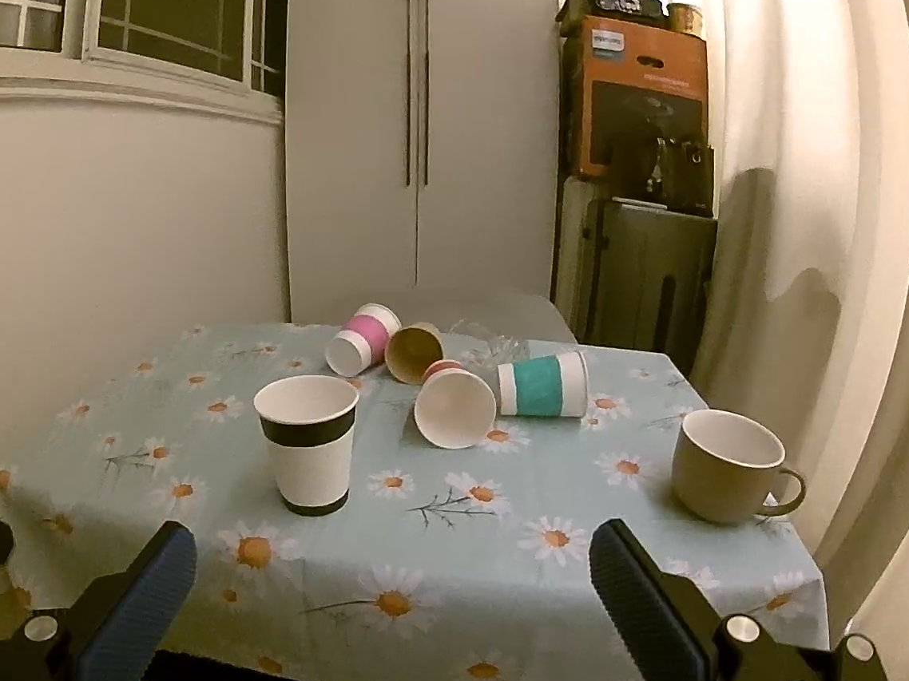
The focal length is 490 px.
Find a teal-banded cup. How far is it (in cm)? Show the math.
Location: (553, 386)
Edges: (498, 384), (588, 384)
Apparent size = 588 - 498 = 90 px
True size: about 9.3 cm
Depth = focal length * true size / apparent size = 490 * 9.3 / 90 = 50.6 cm
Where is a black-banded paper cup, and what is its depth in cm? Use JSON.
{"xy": [308, 414], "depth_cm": 33.9}
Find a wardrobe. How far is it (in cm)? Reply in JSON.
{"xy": [424, 47], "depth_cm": 142.8}
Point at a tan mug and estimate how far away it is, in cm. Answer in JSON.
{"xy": [725, 465], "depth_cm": 30.4}
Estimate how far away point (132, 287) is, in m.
1.033
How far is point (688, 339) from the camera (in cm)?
116.5
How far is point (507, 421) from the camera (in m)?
0.507
